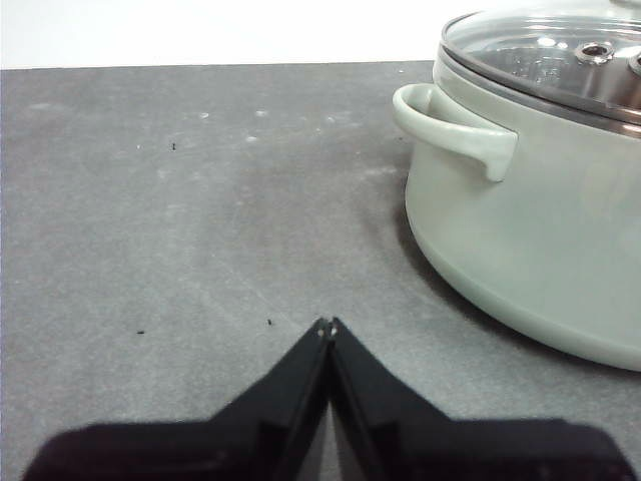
Comparing the table at x=180, y=220 with the lidded pot at x=541, y=242, the nearer to the camera is the lidded pot.
The nearer to the camera, of the surface at x=613, y=364 and the surface at x=390, y=145, is the surface at x=613, y=364.
Seen from the camera, of the surface at x=233, y=82 and the surface at x=254, y=120 the further one is the surface at x=233, y=82.
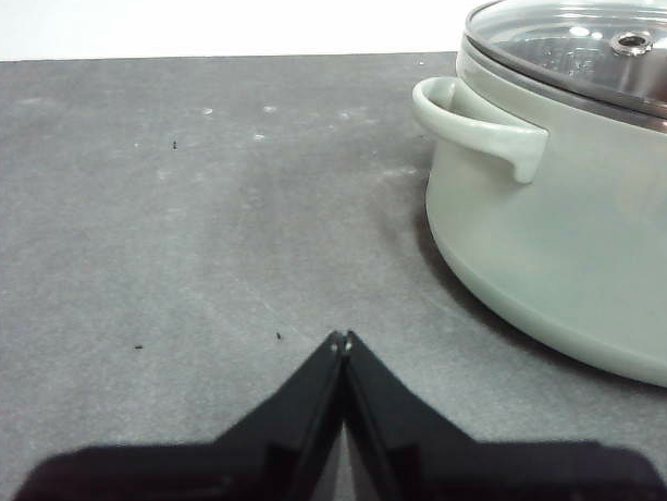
Comparing the surface at x=135, y=324 with the pot at x=563, y=227, the nearer to the camera is the pot at x=563, y=227.
The nearer to the camera, of the surface at x=241, y=333 and the surface at x=320, y=160, is the surface at x=241, y=333.
Seen from the camera, of the surface at x=147, y=34 and the surface at x=201, y=342 the further one is the surface at x=147, y=34.
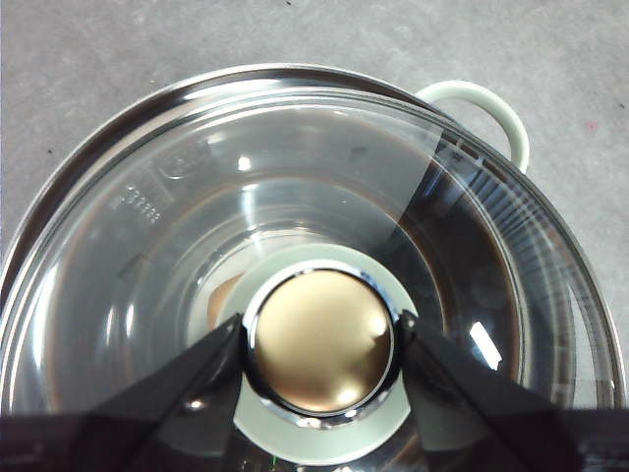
Comparing the surface at x=188, y=114 with the surface at x=221, y=381, the nearer to the camera is the surface at x=221, y=381.
The nearer to the camera, of the surface at x=288, y=298 and the surface at x=470, y=120, is the surface at x=288, y=298.
Seen from the camera, of the surface at x=387, y=29 and the surface at x=305, y=327 the further one is the surface at x=387, y=29.
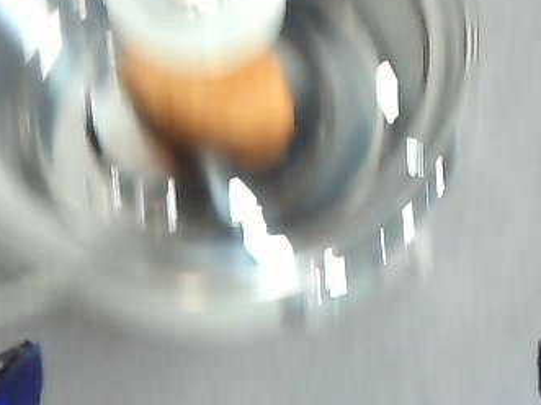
Comparing the orange-brown potato at x=216, y=105 with the closed lid at x=370, y=64, the nearer to the camera is the orange-brown potato.
